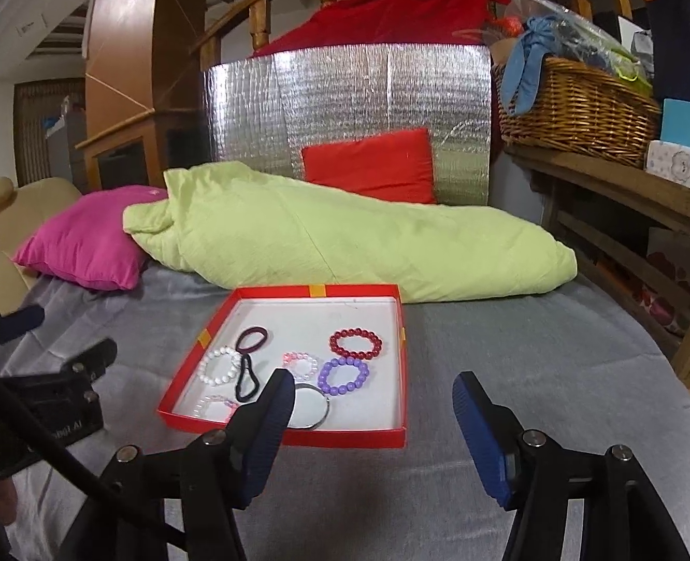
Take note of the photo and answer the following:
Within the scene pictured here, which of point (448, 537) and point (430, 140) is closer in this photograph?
point (448, 537)

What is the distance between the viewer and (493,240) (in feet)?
1.516

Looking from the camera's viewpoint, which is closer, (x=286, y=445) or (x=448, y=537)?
(x=448, y=537)

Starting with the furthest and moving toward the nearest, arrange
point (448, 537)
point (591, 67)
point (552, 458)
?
point (591, 67) > point (448, 537) > point (552, 458)

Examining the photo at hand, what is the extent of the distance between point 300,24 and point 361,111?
17.96 inches

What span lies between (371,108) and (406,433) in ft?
3.132

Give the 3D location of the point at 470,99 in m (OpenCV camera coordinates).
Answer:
(0.379, -0.574, 0.827)

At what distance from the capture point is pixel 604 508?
4.2 cm

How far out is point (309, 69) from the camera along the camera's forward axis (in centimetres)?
87.1

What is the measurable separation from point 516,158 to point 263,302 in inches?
34.55

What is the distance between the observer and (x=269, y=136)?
39.40 inches

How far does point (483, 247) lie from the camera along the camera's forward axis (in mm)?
459

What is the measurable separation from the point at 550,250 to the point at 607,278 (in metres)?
0.621

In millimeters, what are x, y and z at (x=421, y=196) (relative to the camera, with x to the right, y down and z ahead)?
(223, -250, 900)

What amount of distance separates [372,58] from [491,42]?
37.9 centimetres

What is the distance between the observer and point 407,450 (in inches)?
10.10

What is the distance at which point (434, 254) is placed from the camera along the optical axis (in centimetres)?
46.7

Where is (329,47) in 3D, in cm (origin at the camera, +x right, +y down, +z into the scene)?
(-6.8, -75.2, 82.6)

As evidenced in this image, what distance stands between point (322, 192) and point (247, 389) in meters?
0.378

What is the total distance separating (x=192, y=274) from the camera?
1.950 feet

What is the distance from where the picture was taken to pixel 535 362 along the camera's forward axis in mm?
335

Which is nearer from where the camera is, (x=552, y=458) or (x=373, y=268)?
(x=552, y=458)

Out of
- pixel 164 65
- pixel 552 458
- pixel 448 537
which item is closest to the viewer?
pixel 552 458
